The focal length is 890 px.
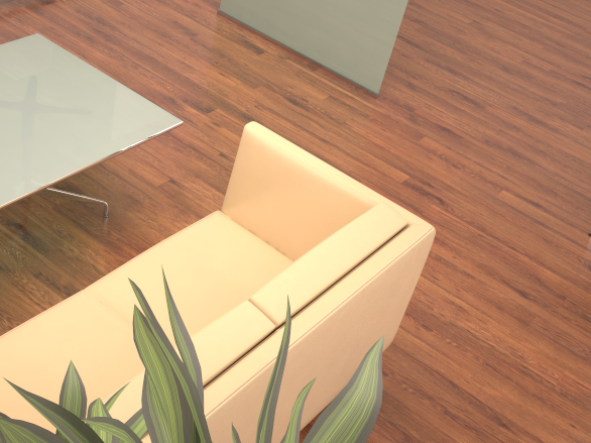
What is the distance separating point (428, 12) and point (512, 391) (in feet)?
12.8

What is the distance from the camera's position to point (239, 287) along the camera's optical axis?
10.9 ft

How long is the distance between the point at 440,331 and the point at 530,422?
56cm

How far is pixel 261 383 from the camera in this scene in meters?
2.52

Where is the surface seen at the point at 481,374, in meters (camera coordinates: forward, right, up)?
(3.86, 0.80, -0.66)

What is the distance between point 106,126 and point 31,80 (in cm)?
45

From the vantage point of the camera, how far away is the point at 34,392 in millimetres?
2704

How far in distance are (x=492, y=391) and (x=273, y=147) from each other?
4.59ft

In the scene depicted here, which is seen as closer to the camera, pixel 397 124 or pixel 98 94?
pixel 98 94

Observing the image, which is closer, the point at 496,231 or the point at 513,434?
the point at 513,434

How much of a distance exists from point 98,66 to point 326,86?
4.65ft

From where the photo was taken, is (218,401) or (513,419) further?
(513,419)

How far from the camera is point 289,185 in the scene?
345cm

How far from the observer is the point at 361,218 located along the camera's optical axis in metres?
3.11

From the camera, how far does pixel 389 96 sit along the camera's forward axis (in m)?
5.72

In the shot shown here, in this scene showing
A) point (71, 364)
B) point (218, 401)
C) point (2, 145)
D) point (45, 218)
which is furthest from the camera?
point (45, 218)

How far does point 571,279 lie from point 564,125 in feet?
5.47

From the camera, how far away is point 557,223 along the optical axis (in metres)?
4.96

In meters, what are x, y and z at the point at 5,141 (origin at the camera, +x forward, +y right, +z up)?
(3.47, -1.14, 0.31)

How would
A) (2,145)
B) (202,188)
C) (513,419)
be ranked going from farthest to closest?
(202,188) > (513,419) > (2,145)

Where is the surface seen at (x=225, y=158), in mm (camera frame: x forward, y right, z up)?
(4744, -375, 332)

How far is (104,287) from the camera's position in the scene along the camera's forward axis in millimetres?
3162

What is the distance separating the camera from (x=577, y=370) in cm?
402
